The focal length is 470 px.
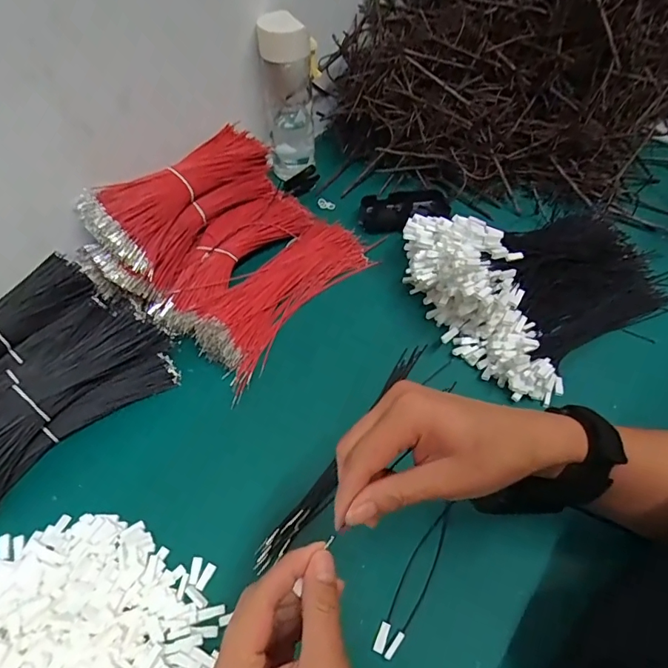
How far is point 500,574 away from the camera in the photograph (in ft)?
1.18

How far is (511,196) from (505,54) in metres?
0.17

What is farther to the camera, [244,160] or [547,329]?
[244,160]

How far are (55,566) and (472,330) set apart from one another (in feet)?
1.37

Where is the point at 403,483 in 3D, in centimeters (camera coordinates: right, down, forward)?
(3.9, 8.3, 26.1)

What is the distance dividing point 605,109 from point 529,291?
312mm

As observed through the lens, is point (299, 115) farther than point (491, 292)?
Yes

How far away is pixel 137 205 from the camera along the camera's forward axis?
0.49 m

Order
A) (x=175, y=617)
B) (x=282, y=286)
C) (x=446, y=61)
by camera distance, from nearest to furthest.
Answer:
(x=175, y=617), (x=282, y=286), (x=446, y=61)

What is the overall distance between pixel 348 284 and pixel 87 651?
0.41 m

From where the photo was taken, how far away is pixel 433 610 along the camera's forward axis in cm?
34.8

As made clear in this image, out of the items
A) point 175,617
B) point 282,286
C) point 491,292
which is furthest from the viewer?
point 282,286

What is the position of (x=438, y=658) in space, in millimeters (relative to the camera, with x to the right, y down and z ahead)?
(75, 232, 329)

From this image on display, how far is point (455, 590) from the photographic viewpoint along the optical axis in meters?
0.36

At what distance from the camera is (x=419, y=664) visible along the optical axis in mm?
325

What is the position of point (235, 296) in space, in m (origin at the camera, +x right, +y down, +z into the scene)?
(-0.106, -0.040, 0.513)

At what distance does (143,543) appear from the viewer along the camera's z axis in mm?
372

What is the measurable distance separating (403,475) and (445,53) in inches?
21.87

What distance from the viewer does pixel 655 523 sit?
0.34 meters

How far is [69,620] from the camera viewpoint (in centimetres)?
33.2

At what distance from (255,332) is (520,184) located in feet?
1.38

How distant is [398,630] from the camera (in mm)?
338

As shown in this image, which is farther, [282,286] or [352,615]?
[282,286]
